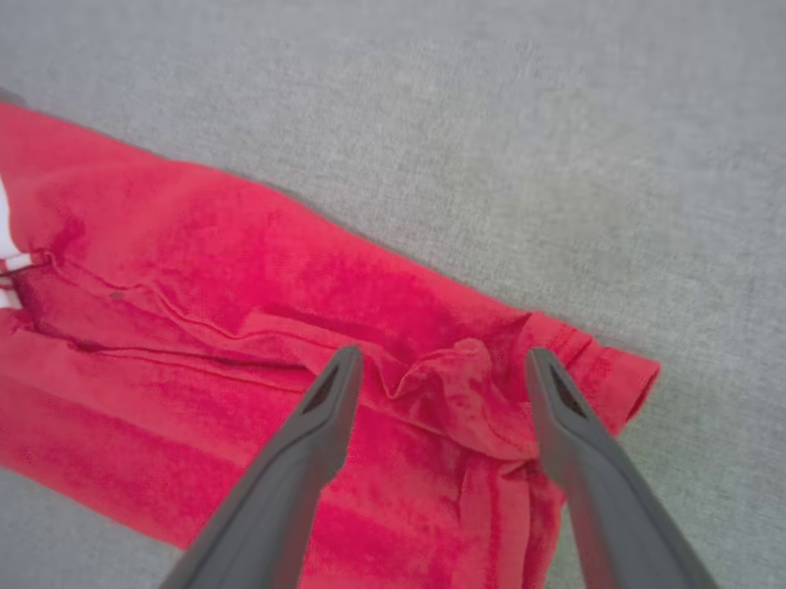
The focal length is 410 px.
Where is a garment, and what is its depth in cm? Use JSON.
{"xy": [139, 297], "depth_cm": 18.5}
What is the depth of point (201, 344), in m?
0.18
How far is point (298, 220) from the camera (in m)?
0.18
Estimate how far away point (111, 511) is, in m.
0.17
